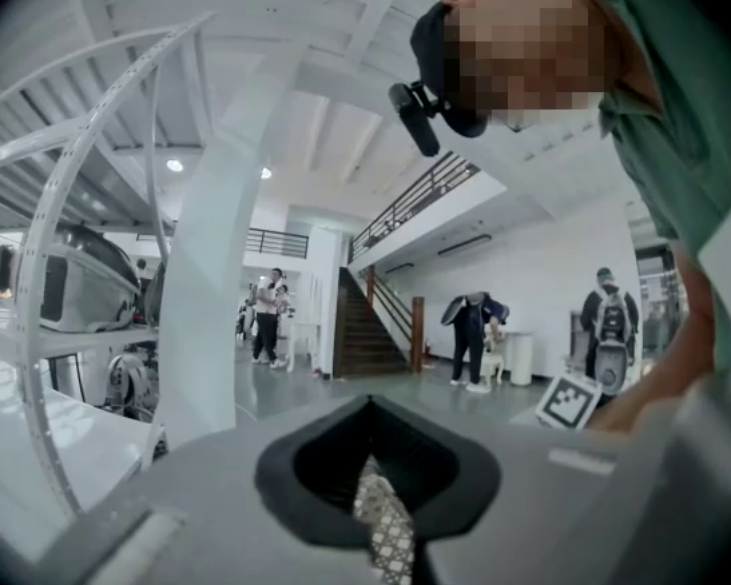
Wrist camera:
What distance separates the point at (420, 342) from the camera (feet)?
10 feet
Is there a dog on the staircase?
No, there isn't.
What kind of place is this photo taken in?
It is a large indoor space with white walls, metal shelving and a staircase.
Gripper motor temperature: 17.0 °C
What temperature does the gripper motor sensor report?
The gripper motor sensor reports 17.0 °C.
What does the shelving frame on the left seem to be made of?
White-painted metal
